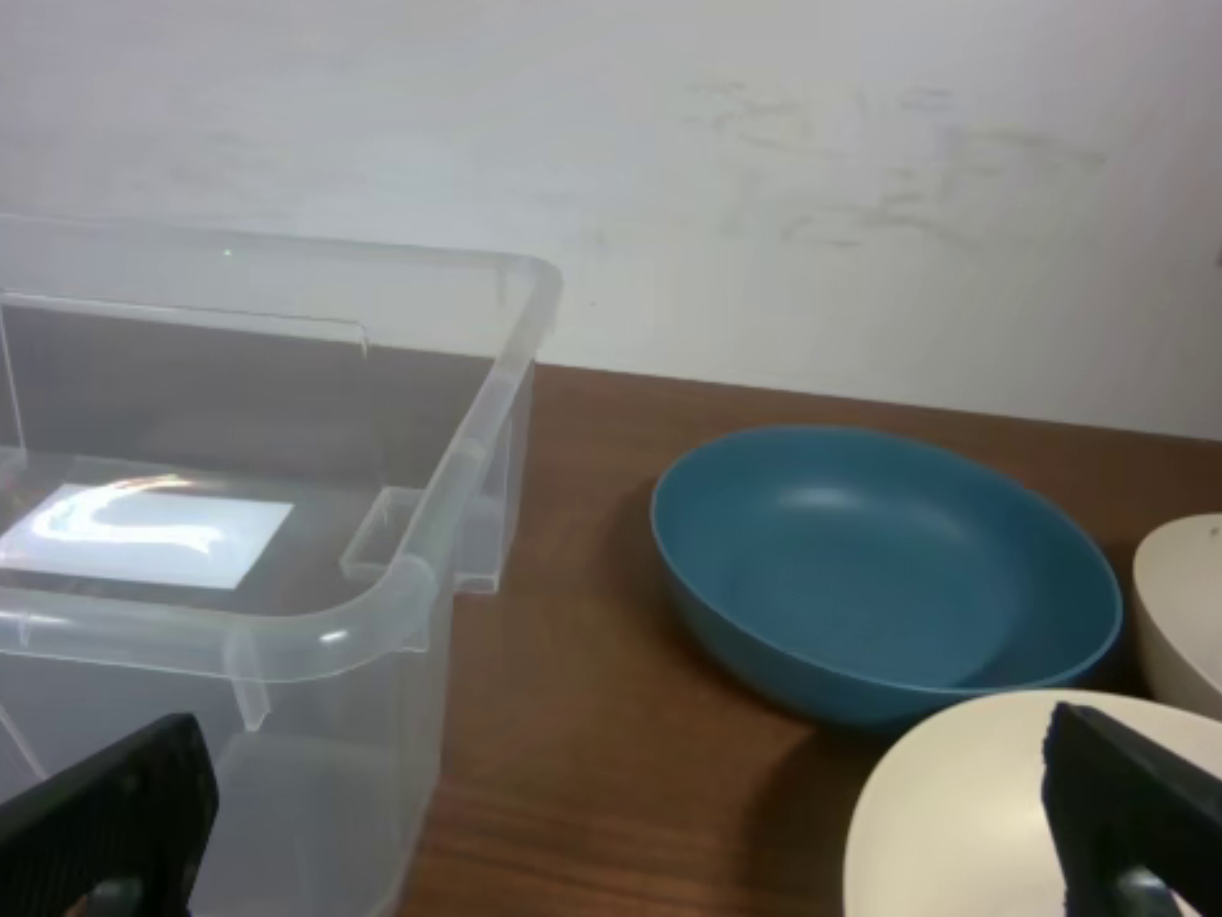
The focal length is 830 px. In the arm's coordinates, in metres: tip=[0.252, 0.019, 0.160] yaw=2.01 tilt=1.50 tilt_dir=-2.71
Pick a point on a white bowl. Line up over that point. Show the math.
White bowl: pixel (953, 854)
Going straight down, the gripper lands: below the image
Error right in the image ≈ 0.120 m
Error up in the image ≈ 0.103 m
Image right, in the arm's axes = (cos(yaw), sin(yaw)) = (cos(2.01), sin(2.01)) = (-0.425, 0.905)
Image up, in the arm's axes = (-sin(yaw), cos(yaw)) = (-0.905, -0.425)
Move = error right × image right + error up × image up = 0.120 × (-0.425, 0.905) + 0.103 × (-0.905, -0.425) = (-0.144, 0.065) m
Target = tip + move = (0.252, 0.019) + (-0.144, 0.065) = (0.108, 0.084) m
Distance to move = √((-0.144)² + 0.065²) = 0.158 m
Already lined up (within 0.02 m)? 0.158 ≥ 0.02, so no
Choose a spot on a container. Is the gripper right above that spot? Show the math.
Container: pixel (166, 436)
Going straight down, the gripper lands: below the image
Error right in the image ≈ -0.234 m
Error up in the image ≈ 0.331 m
Image right, in the arm's axes = (cos(yaw), sin(yaw)) = (cos(2.01), sin(2.01)) = (-0.425, 0.905)
Image up, in the arm's axes = (-sin(yaw), cos(yaw)) = (-0.905, -0.425)
Move = error right × image right + error up × image up = -0.234 × (-0.425, 0.905) + 0.331 × (-0.905, -0.425) = (-0.200, -0.352) m
Target = tip + move = (0.252, 0.019) + (-0.200, -0.352) = (0.052, -0.333) m
Distance to move = √((-0.200)² + (-0.352)²) = 0.405 m
Lined up (within 0.02 m)? 0.405 ≥ 0.02, so no
